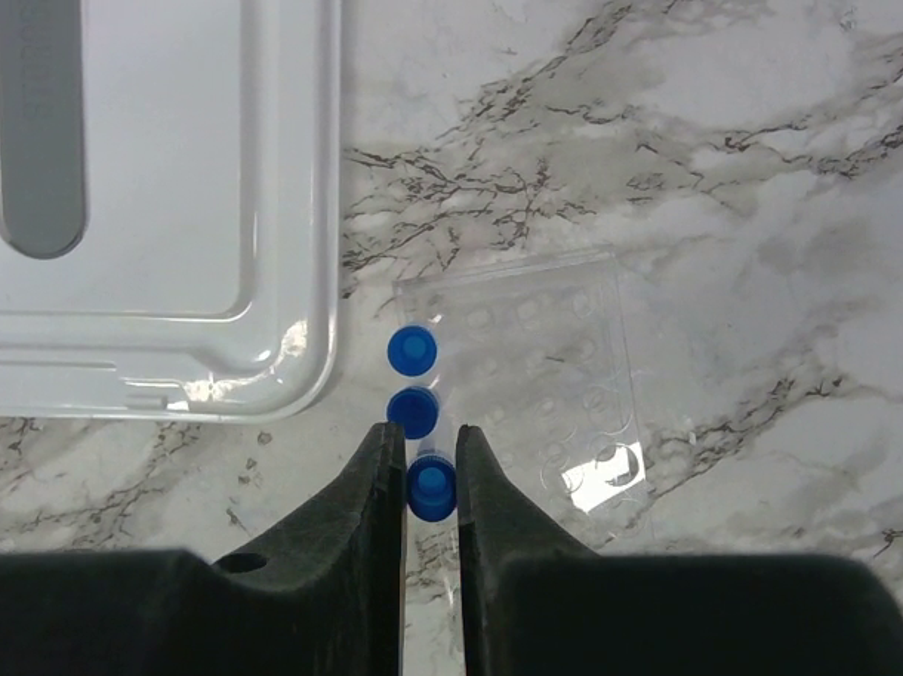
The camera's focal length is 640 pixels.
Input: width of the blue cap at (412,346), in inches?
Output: 0.5 in
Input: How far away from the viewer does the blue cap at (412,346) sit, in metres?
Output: 0.164 m
